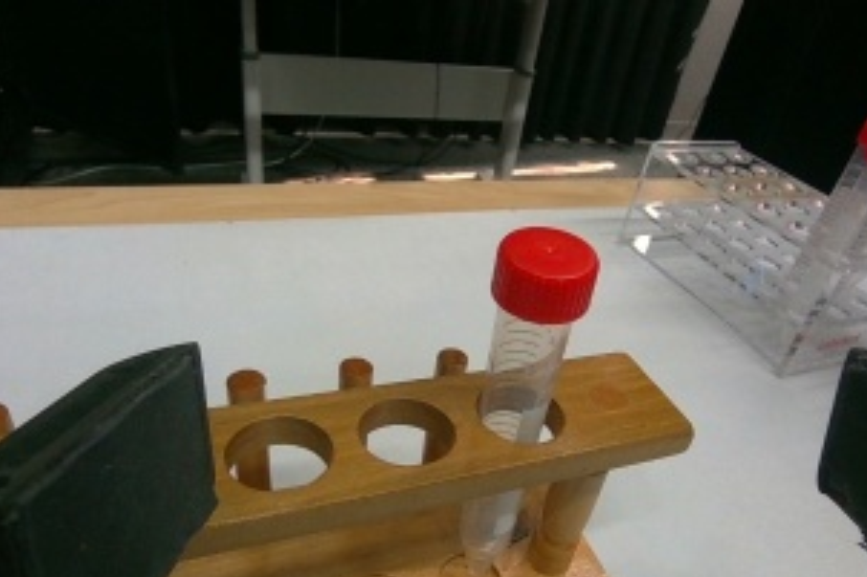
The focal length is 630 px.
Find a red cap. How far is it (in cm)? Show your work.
Position in the image: (546, 265)
Opposite edges: (497, 263), (592, 287)
Apparent span = sqrt((592 - 497)^2 + (287 - 263)^2) = 98 px
True span ≈ 1.9 cm
Distance = focal length * true span / apparent span = 630 * 1.9 / 98 = 12.2 cm
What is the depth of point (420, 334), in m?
0.323
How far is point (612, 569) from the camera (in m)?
0.226
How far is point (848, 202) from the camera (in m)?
0.306
